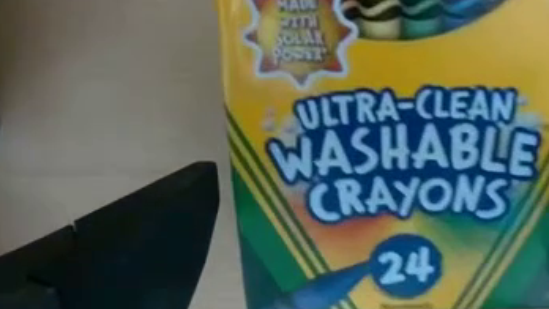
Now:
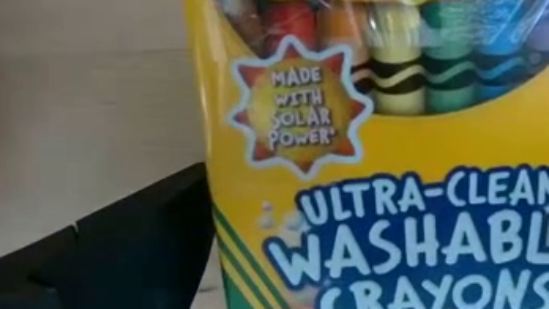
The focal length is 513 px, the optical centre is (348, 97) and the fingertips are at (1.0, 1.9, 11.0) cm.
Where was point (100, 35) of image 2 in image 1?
out of view
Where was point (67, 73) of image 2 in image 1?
[110, 6]
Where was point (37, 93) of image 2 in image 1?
[84, 22]
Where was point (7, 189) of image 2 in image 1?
[54, 103]
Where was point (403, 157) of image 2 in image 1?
[381, 75]
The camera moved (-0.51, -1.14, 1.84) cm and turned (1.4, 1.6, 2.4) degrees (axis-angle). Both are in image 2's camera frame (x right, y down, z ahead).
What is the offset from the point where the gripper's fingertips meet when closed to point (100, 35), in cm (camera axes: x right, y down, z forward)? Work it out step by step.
In image 1: out of view, so can't triangulate
Estimated depth ≈ 10.2 cm
Right of the camera = (x − centre x) × depth ÷ focal length = (100 − 348) × 10.2 ÷ 513 = -4.9 cm
Down from the camera = (y − centre y) × depth ÷ focal length = (35 − 97) × 10.2 ÷ 513 = -1.2 cm
From the fingertips = (right, down, depth) − fingertips = (-4.9, -1.2, 10.2) − (1.0, 1.9, 11.0) = (-5.9, -3.1, -0.8) cm
Between the fingers? no
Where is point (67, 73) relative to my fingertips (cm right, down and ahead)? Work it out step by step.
In image 1: (110, 6)
Lens distortion: small
Without the rotation = (110, 6) rotated by (-1.4, -1.6, -2.4) degrees = (90, 28)
Disparity in y = 28 − 73 = -45 px
Pixels from centre = 28 − 97 = -69 px
Depth = (focal length × move down − pixels from centre × move ahead) ÷ disparity = (513 × (-1.14) − (-69) × 1.84) ÷ (-45) = (-584.82 − (-126.96)) ÷ (-45) = -457.86 ÷ (-45) = 10.2 cm
Right of the camera = (x − centre x) × depth ÷ focal length = (67 − 348) × 10.2 ÷ 513 = -5.6 cm
Down from the camera = (y − centre y) × depth ÷ focal length = (73 − 97) × 10.2 ÷ 513 = -0.5 cm
From the fingertips = (right, down, depth) − fingertips = (-5.6, -0.5, 10.2) − (1.0, 1.9, 11.0) = (-6.6, -2.4, -0.8) cm
Between the fingers? no
